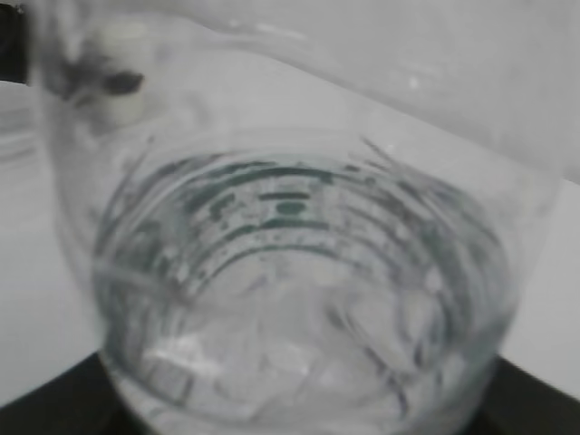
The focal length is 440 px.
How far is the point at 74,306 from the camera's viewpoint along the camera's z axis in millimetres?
263

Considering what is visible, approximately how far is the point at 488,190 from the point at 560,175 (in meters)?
0.09

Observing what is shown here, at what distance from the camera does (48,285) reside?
275mm

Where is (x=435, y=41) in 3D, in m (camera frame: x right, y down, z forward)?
(0.154, -0.172, 0.481)

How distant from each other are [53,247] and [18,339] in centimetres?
7.6

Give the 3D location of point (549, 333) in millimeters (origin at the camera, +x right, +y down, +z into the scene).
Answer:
(153, 79, 266)

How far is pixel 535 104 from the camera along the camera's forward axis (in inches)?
17.33

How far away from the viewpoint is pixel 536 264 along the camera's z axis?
0.32 meters

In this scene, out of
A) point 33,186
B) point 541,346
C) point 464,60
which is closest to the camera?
point 541,346

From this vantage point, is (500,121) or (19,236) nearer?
(19,236)

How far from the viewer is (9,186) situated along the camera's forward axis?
35.8 centimetres

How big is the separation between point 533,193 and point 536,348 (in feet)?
0.62

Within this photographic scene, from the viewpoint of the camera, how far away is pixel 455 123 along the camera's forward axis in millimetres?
498

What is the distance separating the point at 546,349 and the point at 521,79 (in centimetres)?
28.6

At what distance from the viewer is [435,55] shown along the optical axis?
1.599 feet

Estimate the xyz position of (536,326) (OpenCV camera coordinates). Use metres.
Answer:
(0.148, 0.076, 0.271)

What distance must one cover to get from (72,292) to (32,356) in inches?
1.81

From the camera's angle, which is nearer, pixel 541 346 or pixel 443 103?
pixel 541 346

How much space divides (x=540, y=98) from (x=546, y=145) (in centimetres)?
4.8

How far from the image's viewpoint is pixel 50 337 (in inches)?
9.62

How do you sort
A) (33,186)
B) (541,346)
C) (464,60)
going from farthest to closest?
(464,60), (33,186), (541,346)

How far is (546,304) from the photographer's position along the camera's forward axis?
0.941 feet
